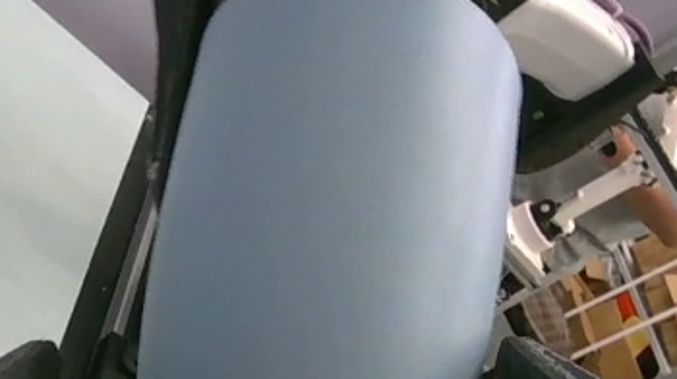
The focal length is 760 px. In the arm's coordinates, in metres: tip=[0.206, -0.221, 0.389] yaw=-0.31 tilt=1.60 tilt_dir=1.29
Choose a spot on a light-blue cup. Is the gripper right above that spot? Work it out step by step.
Light-blue cup: at (329, 246)
Where the gripper would land: (273, 353)
Error right in the picture: about -0.017 m, ignoring height (the point only appears right of the landing spot because of the viewpoint)
Error up in the picture: about -0.002 m
Picture right, in the arm's axes = (cos(yaw), sin(yaw)) = (cos(-0.31), sin(-0.31)) = (0.952, -0.305)
Picture up, in the arm's axes = (-sin(yaw), cos(yaw)) = (0.305, 0.952)
Move = error right * picture right + error up * picture up = -0.017 * (0.952, -0.305) + (-0.002) * (0.305, 0.952) = (-0.017, 0.003) m
Target = tip + move = (0.206, -0.221) + (-0.017, 0.003) = (0.189, -0.218) m
Distance to move = sqrt((-0.017)^2 + 0.003^2) = 0.017 m
Lined up (within 0.02 m)? 0.017 < 0.02, so yes
